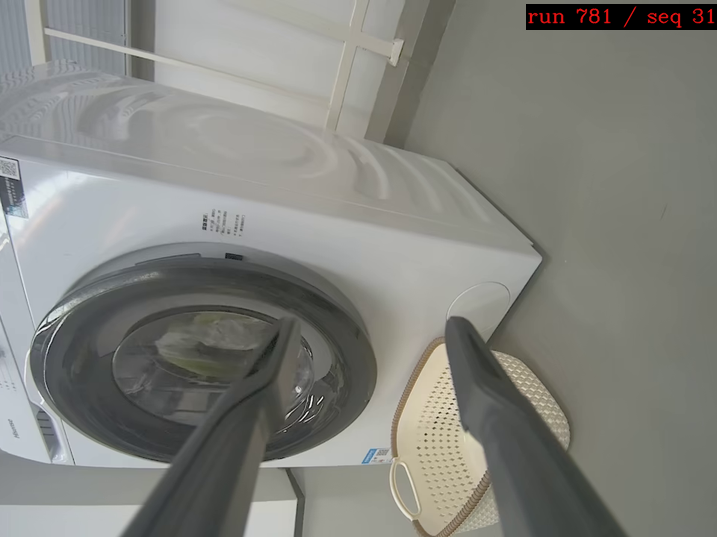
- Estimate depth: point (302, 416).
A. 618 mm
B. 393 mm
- A. 618 mm
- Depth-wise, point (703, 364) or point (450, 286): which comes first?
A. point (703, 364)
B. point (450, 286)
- A. point (703, 364)
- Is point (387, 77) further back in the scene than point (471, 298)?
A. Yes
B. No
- A. Yes
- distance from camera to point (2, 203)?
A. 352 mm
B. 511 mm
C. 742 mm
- A. 352 mm
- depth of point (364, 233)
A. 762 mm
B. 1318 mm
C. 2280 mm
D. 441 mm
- D. 441 mm
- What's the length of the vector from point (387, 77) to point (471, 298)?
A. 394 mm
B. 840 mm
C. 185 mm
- B. 840 mm
